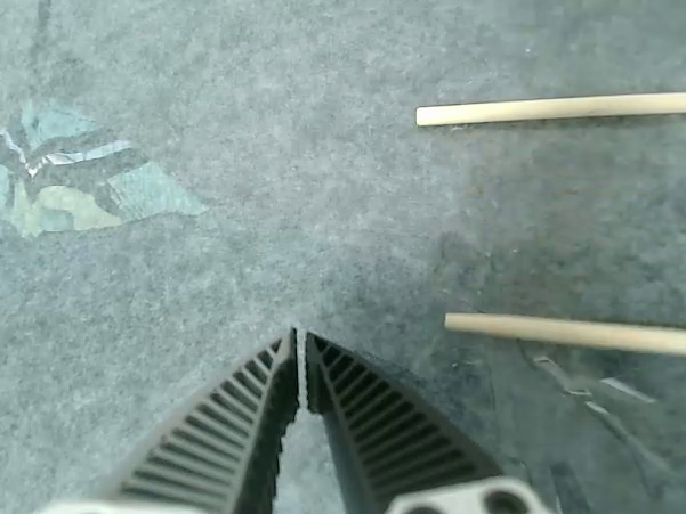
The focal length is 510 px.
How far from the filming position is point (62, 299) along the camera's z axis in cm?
17.9

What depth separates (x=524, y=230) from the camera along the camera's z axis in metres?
0.15

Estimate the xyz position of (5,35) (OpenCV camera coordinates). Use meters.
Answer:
(-0.142, -0.093, 0.214)

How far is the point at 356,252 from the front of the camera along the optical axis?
16.1cm

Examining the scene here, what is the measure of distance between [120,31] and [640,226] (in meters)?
0.20

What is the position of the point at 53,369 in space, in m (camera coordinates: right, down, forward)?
(-0.098, 0.038, 0.173)

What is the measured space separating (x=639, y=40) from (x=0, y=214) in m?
0.23

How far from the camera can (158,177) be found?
182 mm

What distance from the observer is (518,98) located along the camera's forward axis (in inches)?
6.38

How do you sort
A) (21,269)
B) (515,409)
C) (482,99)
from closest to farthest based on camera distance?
(515,409), (482,99), (21,269)

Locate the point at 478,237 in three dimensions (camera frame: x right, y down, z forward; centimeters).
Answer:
(4.1, -0.6, 15.4)

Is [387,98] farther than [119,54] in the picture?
No

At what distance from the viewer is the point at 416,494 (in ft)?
0.24

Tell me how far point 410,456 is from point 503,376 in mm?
70

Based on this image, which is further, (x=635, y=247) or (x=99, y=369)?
(x=99, y=369)

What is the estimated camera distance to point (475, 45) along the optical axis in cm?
17.0

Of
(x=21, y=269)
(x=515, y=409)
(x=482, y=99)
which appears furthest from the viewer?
(x=21, y=269)

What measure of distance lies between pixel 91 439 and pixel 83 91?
12.8 cm

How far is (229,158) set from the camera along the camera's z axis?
17.8 cm

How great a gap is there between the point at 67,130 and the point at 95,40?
3.9 cm

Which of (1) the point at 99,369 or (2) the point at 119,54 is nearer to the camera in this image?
(1) the point at 99,369

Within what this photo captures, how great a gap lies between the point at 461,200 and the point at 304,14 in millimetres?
90

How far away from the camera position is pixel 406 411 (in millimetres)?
95
